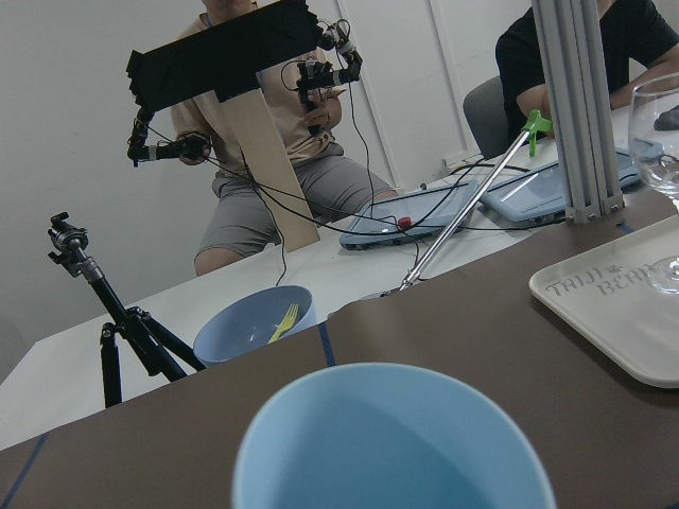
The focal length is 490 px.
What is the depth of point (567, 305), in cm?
51.6
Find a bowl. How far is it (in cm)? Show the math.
Position in the image: (244, 326)
Opposite edges: (194, 346), (312, 297)
Apparent span = √((312 − 194)² + (346 − 297)²) = 128 px
True span ≈ 19.5 cm
Depth = focal length × true span / apparent span = 490 × 19.5 / 128 = 74.6 cm
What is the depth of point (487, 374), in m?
0.470
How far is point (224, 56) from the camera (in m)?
1.072
